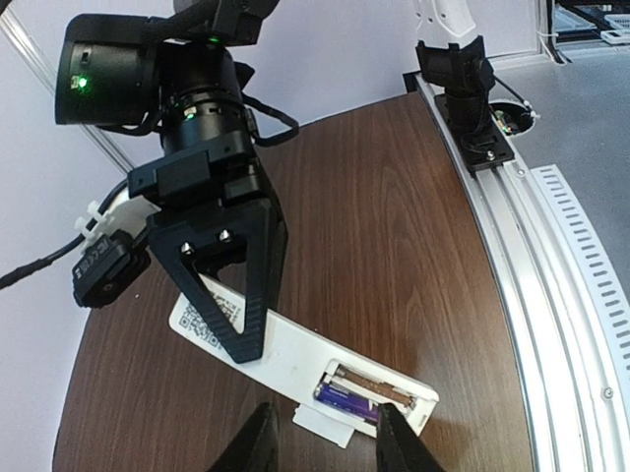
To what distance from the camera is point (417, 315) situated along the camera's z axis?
0.318m

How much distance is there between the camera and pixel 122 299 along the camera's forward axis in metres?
0.528

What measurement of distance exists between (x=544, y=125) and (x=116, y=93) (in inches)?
20.08

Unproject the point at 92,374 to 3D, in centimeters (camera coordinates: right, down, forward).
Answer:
(-40.1, 22.2, 45.0)

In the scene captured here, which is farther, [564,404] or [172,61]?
[564,404]

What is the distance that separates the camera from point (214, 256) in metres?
0.182

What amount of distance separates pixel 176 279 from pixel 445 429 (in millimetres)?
245

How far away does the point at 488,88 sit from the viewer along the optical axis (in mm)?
356

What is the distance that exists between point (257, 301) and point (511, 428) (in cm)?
23.8

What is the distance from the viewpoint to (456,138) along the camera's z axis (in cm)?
42.5

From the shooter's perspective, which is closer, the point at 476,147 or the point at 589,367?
the point at 589,367

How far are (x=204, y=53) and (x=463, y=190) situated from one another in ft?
1.080

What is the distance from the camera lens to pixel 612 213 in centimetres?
27.8

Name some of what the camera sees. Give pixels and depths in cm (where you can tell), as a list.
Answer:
- small white cover [325, 423]
- remote control [295, 349]: 15.9 cm

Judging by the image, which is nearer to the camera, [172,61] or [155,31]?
[155,31]

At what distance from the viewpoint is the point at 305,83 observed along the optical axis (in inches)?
23.38

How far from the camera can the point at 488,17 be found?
1.534 ft

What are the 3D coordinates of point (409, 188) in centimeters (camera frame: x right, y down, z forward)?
(11.4, -7.6, 42.1)
